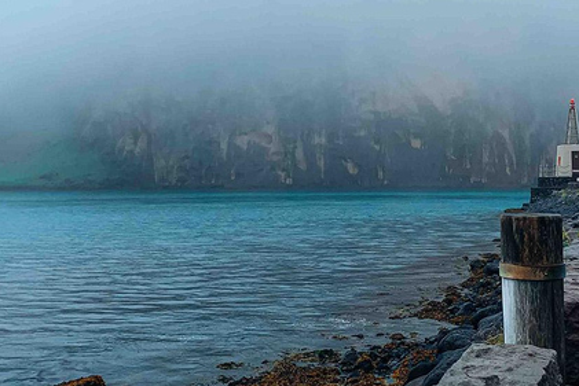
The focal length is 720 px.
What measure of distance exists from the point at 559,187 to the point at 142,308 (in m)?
60.1

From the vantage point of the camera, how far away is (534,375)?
12.5 ft

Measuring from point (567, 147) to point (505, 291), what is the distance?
254 feet

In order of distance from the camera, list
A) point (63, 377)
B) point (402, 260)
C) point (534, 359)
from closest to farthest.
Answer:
point (534, 359), point (63, 377), point (402, 260)

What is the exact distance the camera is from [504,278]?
4.97 meters

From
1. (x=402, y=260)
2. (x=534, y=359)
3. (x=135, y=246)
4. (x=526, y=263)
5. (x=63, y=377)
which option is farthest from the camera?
(x=135, y=246)

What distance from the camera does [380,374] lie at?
12.3 m

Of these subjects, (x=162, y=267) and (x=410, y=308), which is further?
(x=162, y=267)

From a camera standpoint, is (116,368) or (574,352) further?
(116,368)

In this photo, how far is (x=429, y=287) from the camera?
23153 mm

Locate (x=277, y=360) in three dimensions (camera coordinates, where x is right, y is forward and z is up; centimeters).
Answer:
(-22, 1384, -319)

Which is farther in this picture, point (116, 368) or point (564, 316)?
point (116, 368)

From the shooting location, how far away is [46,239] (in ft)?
177

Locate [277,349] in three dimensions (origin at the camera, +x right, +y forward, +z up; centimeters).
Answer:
(-23, 1485, -319)

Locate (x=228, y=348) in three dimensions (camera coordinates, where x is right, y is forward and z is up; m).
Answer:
(-1.23, 15.20, -3.22)

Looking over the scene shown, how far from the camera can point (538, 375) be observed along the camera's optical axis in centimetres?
380

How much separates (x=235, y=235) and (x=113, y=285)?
25.1m

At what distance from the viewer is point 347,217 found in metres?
77.8

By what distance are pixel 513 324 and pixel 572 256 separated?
144 inches

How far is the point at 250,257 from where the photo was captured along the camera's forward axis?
35420 millimetres

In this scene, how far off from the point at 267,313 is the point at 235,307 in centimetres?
164

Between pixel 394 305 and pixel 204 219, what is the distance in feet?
201

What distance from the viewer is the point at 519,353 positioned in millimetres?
4267
